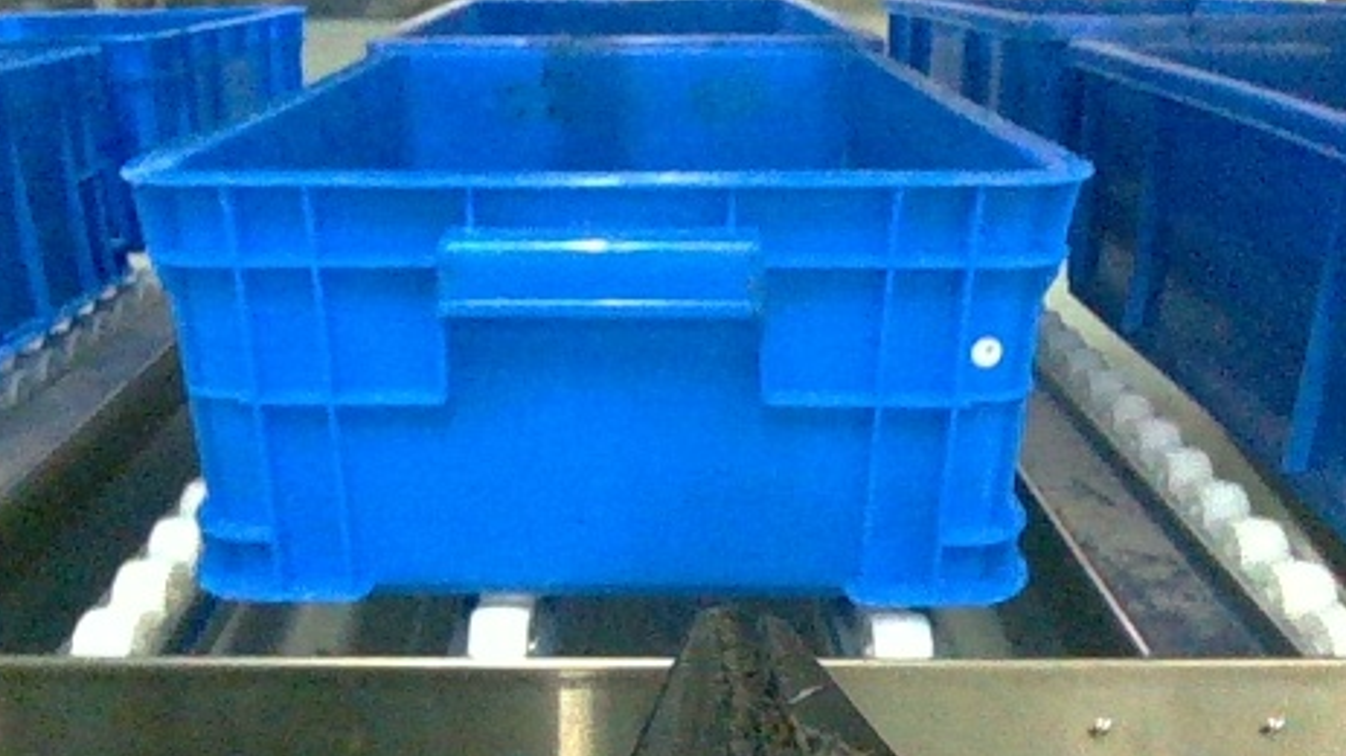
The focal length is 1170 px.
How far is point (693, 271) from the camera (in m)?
0.36
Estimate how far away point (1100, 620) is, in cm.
42.0
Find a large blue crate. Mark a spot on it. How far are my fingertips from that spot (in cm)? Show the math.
Where the fingertips would meet: pixel (729, 658), depth ~ 10.1 cm
Large blue crate: pixel (603, 312), depth ~ 36.1 cm
Ahead = object depth - fingertip depth = 36.1 - 10.1 = 26.0 cm
Right of the fingertips ~ -1.6 cm
Down from the fingertips ~ -4.8 cm
Total distance = sqrt(ahead**2 + right**2 + down**2) = sqrt(26.0**2 + (-1.6)**2 + (-4.8)**2) = 26.5 cm
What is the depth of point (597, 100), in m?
0.78
